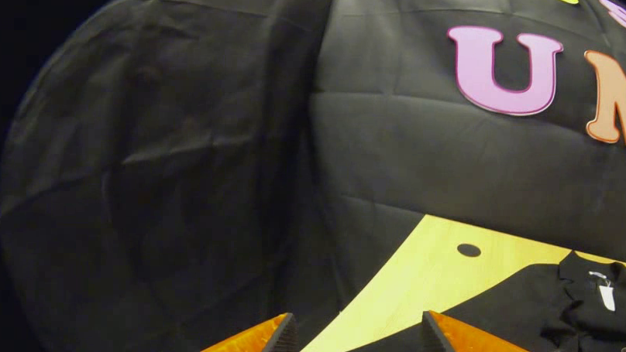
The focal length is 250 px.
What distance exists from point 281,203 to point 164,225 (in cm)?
33.8

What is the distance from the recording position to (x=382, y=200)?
707 mm

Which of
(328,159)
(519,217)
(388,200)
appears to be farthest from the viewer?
(328,159)

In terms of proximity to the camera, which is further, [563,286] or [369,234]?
[369,234]

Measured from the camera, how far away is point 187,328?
0.376 m

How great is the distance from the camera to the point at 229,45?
455mm

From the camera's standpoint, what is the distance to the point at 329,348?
208 mm

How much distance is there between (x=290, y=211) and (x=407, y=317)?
0.499m

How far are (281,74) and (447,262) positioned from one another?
628 mm

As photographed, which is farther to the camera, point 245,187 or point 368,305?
point 245,187

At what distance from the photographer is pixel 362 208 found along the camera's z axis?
2.458 ft

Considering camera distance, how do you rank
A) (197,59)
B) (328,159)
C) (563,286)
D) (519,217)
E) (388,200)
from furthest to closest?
(328,159) → (388,200) → (519,217) → (197,59) → (563,286)

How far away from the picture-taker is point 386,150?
2.241ft

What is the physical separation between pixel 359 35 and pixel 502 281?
86.2cm

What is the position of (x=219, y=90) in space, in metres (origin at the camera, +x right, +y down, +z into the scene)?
(-0.200, -0.205, 0.462)

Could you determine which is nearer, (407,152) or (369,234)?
(407,152)

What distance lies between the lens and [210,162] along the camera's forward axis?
46.0 cm

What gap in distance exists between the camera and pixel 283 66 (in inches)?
23.69

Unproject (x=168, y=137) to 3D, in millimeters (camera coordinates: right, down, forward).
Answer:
(-262, -88, 383)

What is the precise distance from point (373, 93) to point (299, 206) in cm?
44.6

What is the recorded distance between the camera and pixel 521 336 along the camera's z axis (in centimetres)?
15.2

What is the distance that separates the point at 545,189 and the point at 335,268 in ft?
2.502

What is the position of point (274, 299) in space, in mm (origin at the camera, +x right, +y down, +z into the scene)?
(-124, 386, 606)
